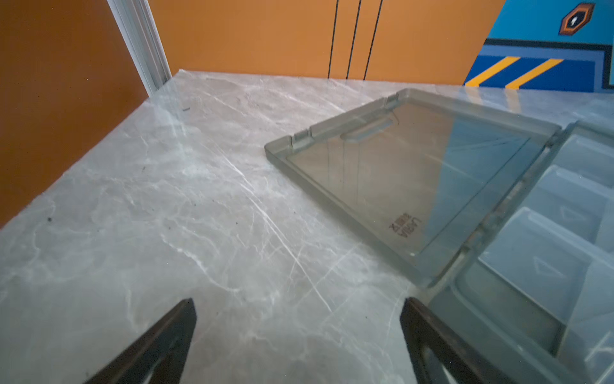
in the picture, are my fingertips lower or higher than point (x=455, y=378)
higher
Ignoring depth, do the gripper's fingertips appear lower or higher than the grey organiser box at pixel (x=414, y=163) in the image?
lower
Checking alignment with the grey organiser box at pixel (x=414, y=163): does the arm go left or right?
right
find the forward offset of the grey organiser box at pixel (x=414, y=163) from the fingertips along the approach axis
18.0 cm
